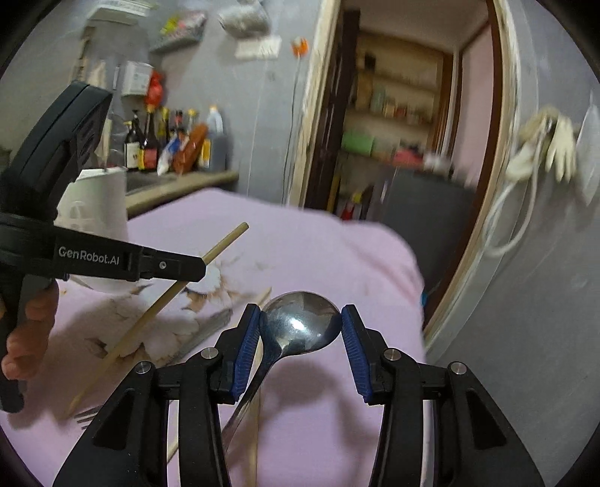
Q: Measure the straight-line distance from the spot at (x=396, y=342) to the spot at (x=296, y=416). Report lengths in centimetres. A rough figure will do. Use a full sentence.
A: The Euclidean distance from the spot at (x=396, y=342) to the spot at (x=296, y=416) measures 12 centimeters.
Q: Measure the straight-line distance from the spot at (x=476, y=311) to the spot at (x=237, y=262). Report lengths in centimetres. A rough figure will do. Use a full sentence.
A: The Euclidean distance from the spot at (x=476, y=311) to the spot at (x=237, y=262) measures 93 centimeters.
Q: Measure the straight-line distance from the spot at (x=268, y=360) to the spot at (x=340, y=443). Report lengths in centimetres. A rough figure will do. Use a full sentence.
A: The Euclidean distance from the spot at (x=268, y=360) to the spot at (x=340, y=443) measures 9 centimeters.
Q: From this vantage point, how far off is the spot at (x=296, y=416)? Report lengths in centimetres. A rough figure will do. Use a full sentence.
A: The spot at (x=296, y=416) is at a depth of 13 centimeters.
Q: Tell me the distance from the viewpoint to the spot at (x=340, y=443). Report lengths in centimetres. A rough figure will do. Use a full sentence.
A: From the viewpoint of this photo, the spot at (x=340, y=443) is 11 centimeters away.
Q: What is the distance between the camera and the spot at (x=145, y=178)? Report lengths in centimetres. A rough figure will do. Use a full sentence.
A: The photo places the spot at (x=145, y=178) at a depth of 64 centimeters.
Q: Estimate depth: the spot at (x=396, y=342). Report lengths in centimetres. A rough figure will do. Use a full sentence.
A: The range from the camera to the spot at (x=396, y=342) is 20 centimeters.
Q: Depth to the spot at (x=476, y=311), please. Report lengths in centimetres. A rough figure will do. Use a full sentence.
A: The spot at (x=476, y=311) sits 70 centimeters from the camera.
